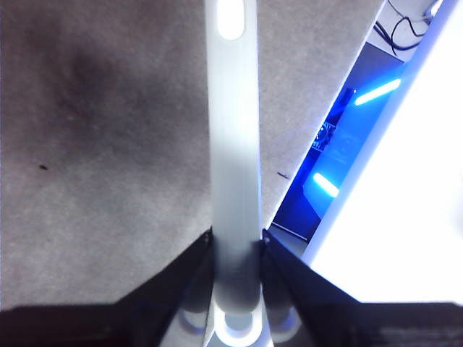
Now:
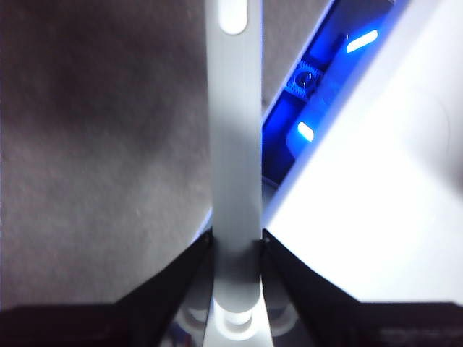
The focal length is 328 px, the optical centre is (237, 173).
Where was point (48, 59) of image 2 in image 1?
[92, 150]
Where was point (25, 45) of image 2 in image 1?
[72, 139]
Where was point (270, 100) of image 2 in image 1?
[291, 173]
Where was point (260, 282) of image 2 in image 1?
moved
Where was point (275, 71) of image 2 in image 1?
[294, 148]
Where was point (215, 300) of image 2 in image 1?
moved
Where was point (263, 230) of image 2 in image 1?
on the gripper
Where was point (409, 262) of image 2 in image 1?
hidden
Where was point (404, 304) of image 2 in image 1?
on the gripper
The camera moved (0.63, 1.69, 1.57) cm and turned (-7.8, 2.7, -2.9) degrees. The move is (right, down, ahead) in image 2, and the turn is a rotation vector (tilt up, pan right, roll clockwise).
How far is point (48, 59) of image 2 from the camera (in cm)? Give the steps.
Match in image 1: (92, 150)
Lens distortion: small
With the camera's turn undone = (92, 150) rotated by (7.8, -2.7, 2.9) degrees = (72, 95)
Disparity in y = 95 - 59 = 36 px
Pixels from centre = 95 - 173 = -78 px
Depth = (focal length * move down - pixels from centre * move ahead) / disparity = (328 * 1.69 - (-78) * 1.57) / 36 = (554.32 - (-122.46)) / 36 = 676.78 / 36 = 18.8 cm
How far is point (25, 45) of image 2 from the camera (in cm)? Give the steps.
Match in image 1: (72, 139)
Lens distortion: small
With the camera's turn undone = (72, 139) rotated by (7.8, -2.7, 2.9) degrees = (51, 82)
Disparity in y = 82 - 45 = 37 px
Pixels from centre = 82 - 173 = -91 px
Depth = (focal length * move down - pixels from centre * move ahead) / disparity = (328 * 1.69 - (-91) * 1.57) / 37 = (554.32 - (-142.87)) / 37 = 697.19 / 37 = 18.8 cm
